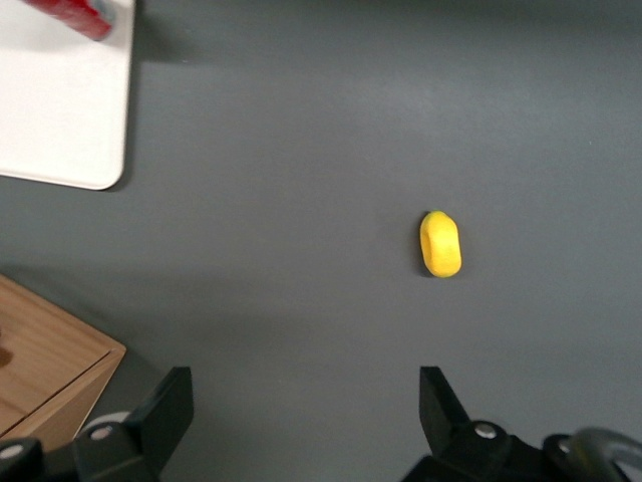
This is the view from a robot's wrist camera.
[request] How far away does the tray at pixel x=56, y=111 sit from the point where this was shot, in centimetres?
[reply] 48.0 cm
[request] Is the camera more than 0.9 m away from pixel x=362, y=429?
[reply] No
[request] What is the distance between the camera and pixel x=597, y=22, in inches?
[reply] 18.7 in
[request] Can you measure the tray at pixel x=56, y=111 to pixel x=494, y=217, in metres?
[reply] 0.580 m
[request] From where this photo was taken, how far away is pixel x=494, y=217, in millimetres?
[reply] 518 mm
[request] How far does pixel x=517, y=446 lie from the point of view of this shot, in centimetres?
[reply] 9.6 cm
